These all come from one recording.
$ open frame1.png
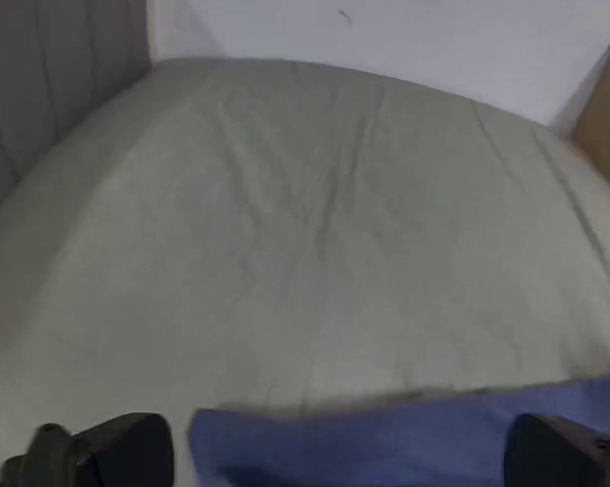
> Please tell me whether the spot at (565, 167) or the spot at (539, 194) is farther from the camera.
the spot at (565, 167)
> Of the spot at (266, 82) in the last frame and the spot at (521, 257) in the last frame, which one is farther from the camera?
the spot at (266, 82) in the last frame
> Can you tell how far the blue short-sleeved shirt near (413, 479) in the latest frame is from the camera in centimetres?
20.1 cm
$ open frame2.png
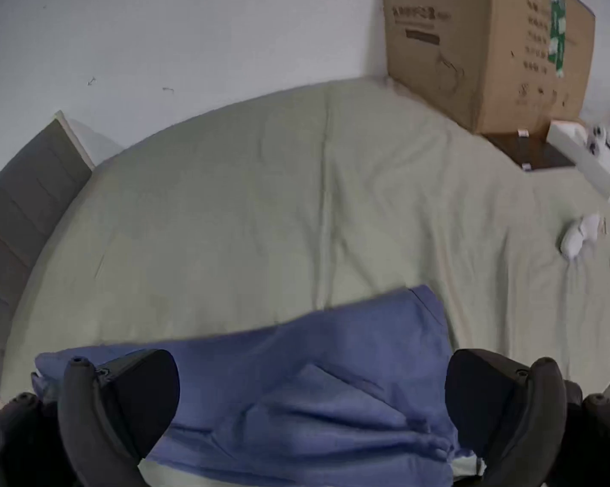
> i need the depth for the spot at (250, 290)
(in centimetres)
31.2 cm
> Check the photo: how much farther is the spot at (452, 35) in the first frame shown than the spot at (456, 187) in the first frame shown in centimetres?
28.9 cm
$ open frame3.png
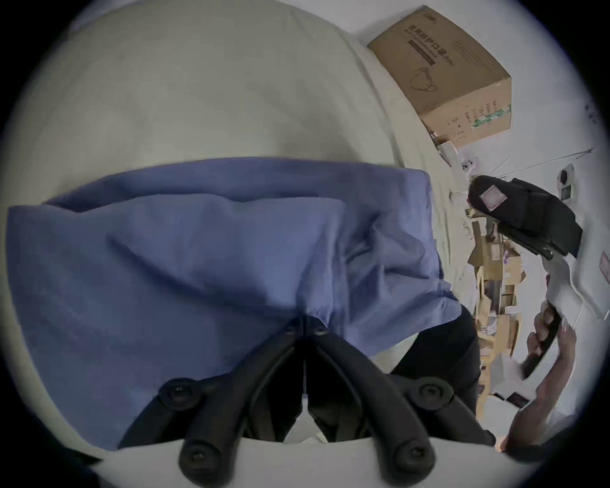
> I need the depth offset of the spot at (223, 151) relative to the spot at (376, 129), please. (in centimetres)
-12.0 cm
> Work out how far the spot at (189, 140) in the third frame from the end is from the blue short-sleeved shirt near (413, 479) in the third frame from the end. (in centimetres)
56.9 cm
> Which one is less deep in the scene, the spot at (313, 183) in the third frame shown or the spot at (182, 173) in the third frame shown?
the spot at (182, 173) in the third frame shown
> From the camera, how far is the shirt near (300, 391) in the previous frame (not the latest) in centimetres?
21.0 cm
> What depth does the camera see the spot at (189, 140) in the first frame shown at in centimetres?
53.5 cm
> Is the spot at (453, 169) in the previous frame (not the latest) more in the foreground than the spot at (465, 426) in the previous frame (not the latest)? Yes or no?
no
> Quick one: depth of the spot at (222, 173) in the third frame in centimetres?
10.2 cm
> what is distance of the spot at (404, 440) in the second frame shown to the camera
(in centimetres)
16.1 cm
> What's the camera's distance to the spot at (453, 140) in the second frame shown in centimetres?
45.9 cm
